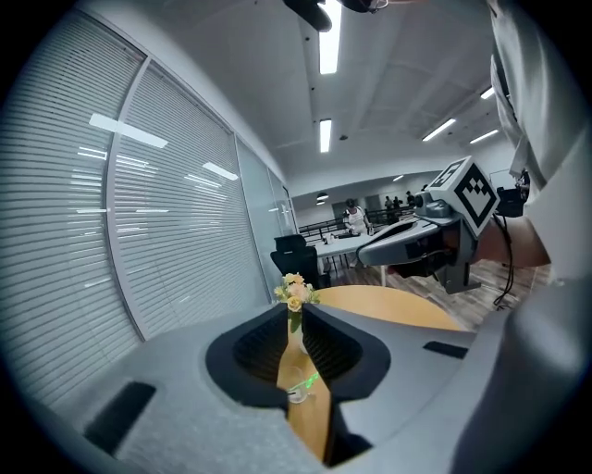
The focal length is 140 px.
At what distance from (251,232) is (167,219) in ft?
2.769

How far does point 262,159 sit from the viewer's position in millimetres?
2122

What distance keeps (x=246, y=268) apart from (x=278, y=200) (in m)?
1.945

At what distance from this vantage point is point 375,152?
3.729m

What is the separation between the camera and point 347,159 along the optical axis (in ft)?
12.884

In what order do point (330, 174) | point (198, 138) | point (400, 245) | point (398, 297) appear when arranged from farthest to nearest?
point (330, 174)
point (198, 138)
point (398, 297)
point (400, 245)

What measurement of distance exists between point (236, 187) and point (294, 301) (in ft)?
3.882

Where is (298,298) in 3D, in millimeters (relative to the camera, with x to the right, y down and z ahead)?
(7, 176, 375)

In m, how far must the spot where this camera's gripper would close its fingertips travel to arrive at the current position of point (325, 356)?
0.046

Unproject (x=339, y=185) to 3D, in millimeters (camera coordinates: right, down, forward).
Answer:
(1407, -1627, 4213)

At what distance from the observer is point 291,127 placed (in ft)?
9.294

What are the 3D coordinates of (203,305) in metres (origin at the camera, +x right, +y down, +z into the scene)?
(-0.480, 0.356, 0.602)

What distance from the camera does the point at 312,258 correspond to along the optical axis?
4.615 feet

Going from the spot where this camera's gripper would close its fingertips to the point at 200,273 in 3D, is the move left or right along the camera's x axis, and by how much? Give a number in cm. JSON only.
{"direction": "left", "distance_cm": 51.4}

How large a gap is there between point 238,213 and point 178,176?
0.605m

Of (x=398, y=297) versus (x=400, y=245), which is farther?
(x=398, y=297)

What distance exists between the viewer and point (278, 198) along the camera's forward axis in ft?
9.262

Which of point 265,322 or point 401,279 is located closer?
point 265,322

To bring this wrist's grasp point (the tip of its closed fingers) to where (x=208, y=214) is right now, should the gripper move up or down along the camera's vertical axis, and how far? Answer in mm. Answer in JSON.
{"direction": "up", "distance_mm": 194}

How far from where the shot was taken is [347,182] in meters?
4.152

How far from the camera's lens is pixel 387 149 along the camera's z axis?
3.636 meters

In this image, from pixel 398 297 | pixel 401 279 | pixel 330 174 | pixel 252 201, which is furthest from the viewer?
pixel 330 174

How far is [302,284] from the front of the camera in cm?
46.0

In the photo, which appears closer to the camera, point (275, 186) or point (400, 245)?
point (400, 245)

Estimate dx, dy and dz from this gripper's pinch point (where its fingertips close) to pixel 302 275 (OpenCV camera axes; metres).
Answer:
(0.060, 0.387, 1.425)

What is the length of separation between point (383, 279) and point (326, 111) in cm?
366.0

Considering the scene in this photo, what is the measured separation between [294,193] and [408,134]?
4.504 metres
